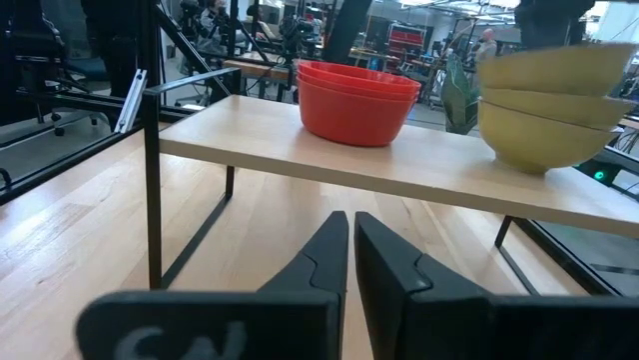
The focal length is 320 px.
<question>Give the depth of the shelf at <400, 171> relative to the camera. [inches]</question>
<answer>10.3 inches</answer>
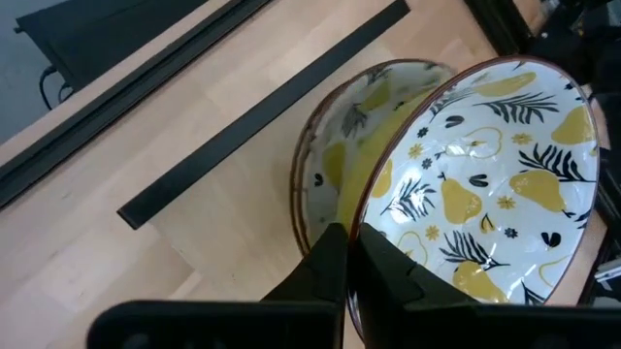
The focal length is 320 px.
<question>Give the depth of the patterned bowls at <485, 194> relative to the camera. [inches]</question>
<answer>6.1 inches</answer>
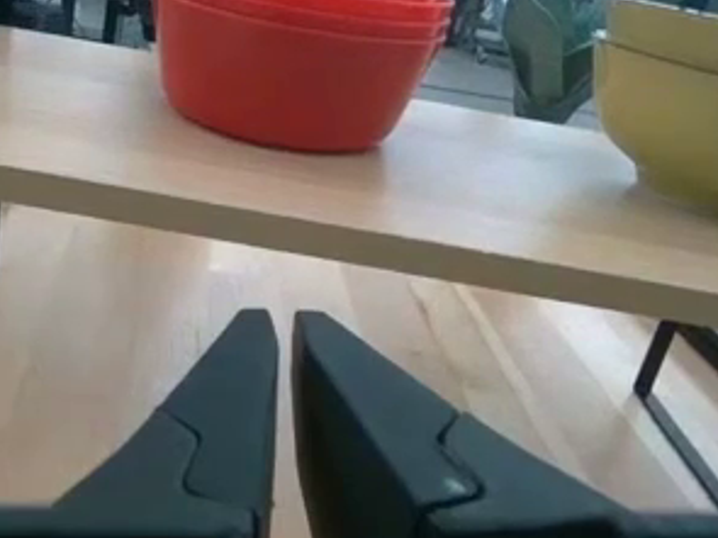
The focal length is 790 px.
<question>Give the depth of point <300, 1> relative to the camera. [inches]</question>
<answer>10.7 inches</answer>
